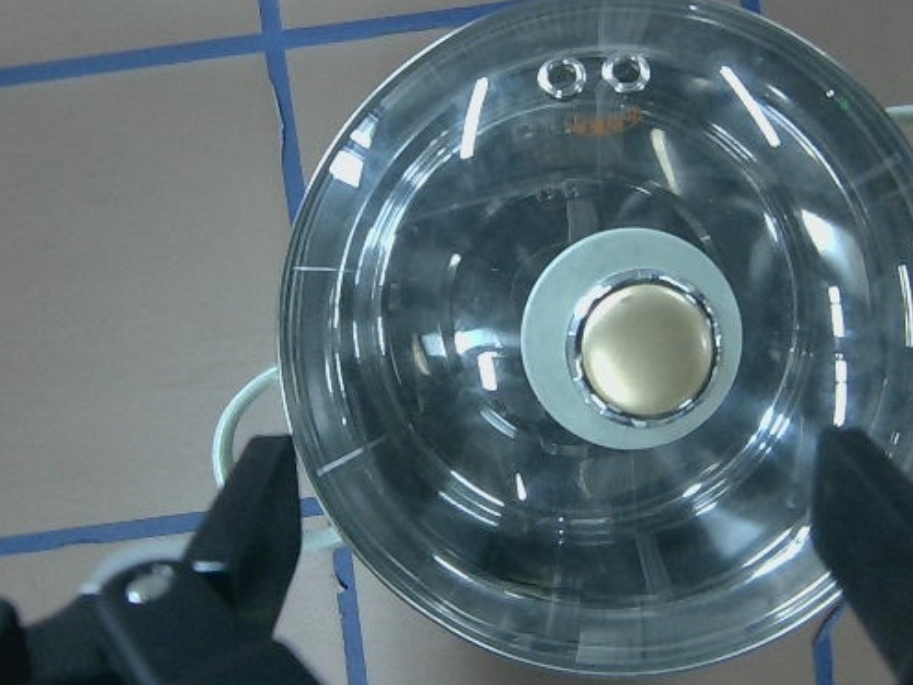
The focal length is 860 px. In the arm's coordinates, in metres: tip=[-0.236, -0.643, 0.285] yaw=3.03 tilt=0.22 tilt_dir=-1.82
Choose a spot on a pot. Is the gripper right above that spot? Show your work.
Pot: pixel (617, 249)
Going straight down, the gripper lands at: (527, 378)
Error right in the picture ~ 0.028 m
Error up in the picture ~ 0.040 m
Picture right, in the arm's axes = (cos(yaw), sin(yaw)) = (cos(3.03), sin(3.03)) = (-0.994, 0.111)
Picture up, in the arm's axes = (-sin(yaw), cos(yaw)) = (-0.111, -0.994)
Move = error right * picture right + error up * picture up = 0.028 * (-0.994, 0.111) + 0.040 * (-0.111, -0.994) = (-0.032, -0.037) m
Target = tip + move = (-0.236, -0.643) + (-0.032, -0.037) = (-0.268, -0.680) m
Distance to move = sqrt((-0.032)**2 + (-0.037)**2) = 0.049 m
Lined up (within 0.02 m)? 0.049 >= 0.02, so no
